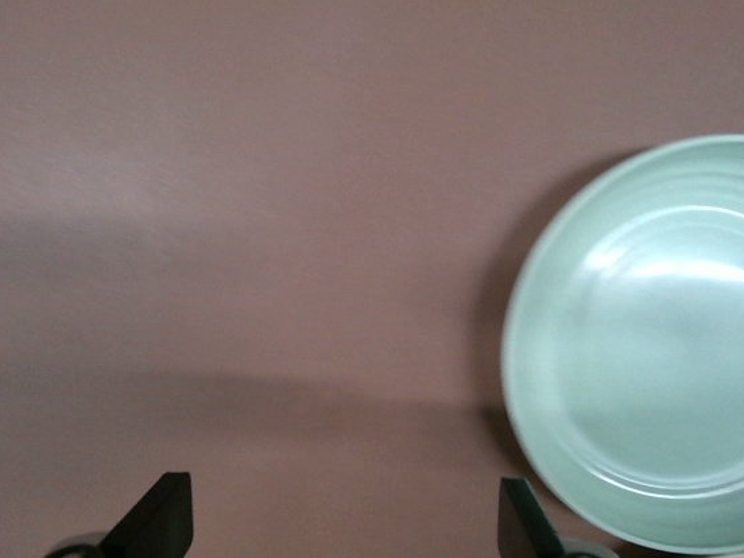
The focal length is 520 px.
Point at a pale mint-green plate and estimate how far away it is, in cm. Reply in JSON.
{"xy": [654, 369], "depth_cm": 26.2}
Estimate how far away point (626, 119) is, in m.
0.253
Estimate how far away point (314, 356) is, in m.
0.268
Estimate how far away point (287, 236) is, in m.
0.261
